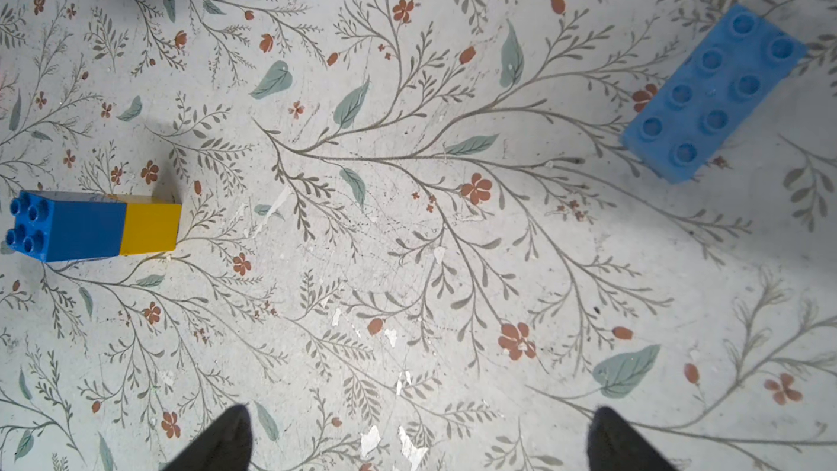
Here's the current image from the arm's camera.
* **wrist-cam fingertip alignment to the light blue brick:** right: 117 mm and up: 52 mm
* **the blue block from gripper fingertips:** 237 mm
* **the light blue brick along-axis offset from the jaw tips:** 103 mm
